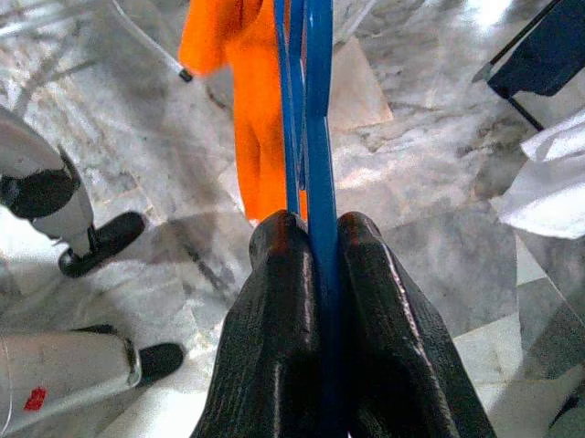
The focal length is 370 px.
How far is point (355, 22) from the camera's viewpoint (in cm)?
101.9

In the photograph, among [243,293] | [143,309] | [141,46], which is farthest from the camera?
[141,46]

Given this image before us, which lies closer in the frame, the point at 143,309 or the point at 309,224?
the point at 309,224

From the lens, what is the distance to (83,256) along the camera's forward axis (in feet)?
2.398

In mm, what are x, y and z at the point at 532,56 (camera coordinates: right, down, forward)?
(347, -235, 539)

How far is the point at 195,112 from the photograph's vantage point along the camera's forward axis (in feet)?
2.981

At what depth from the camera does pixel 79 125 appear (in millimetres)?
844

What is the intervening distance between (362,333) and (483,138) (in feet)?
3.801

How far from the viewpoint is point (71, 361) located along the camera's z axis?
329mm

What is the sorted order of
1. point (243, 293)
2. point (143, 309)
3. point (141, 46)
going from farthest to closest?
point (141, 46), point (143, 309), point (243, 293)

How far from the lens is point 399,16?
1145 mm

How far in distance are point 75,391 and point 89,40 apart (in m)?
0.895

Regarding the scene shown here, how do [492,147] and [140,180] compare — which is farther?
[492,147]

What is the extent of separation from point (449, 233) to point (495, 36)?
729 millimetres

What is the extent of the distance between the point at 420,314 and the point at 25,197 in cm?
49.6

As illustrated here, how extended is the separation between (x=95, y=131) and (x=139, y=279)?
1.192 feet

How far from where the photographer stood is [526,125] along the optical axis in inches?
43.64

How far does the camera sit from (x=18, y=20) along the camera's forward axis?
2.953 feet

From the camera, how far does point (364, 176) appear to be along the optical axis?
3.111 feet

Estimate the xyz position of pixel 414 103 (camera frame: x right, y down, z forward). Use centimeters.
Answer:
(34.2, -32.2, 105.3)

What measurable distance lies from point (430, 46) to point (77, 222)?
1.087 meters

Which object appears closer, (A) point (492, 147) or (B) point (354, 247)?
(B) point (354, 247)

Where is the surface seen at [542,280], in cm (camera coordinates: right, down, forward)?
(64.2, 16.7, 95.5)
